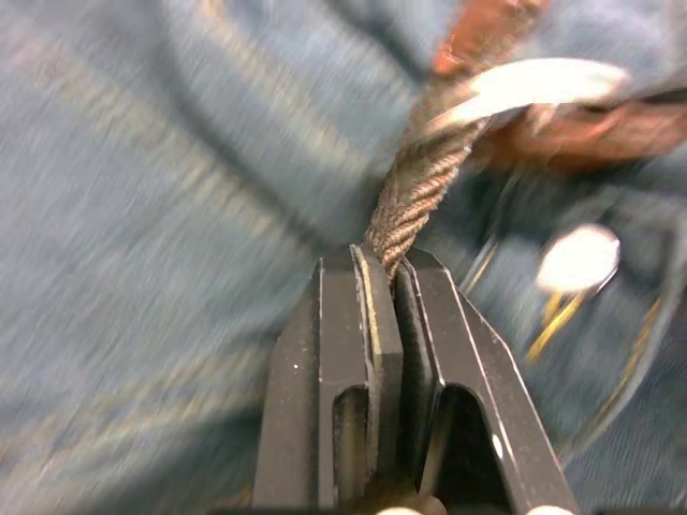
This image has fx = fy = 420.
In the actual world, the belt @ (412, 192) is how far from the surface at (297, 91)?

2.4 inches

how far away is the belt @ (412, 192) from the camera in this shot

3.0 inches

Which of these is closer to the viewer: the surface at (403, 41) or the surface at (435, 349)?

The surface at (435, 349)

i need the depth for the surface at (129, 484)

3.2 inches

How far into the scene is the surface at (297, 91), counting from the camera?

4.7 inches

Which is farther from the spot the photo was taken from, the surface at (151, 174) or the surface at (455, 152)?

The surface at (151, 174)

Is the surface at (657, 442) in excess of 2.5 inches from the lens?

Yes

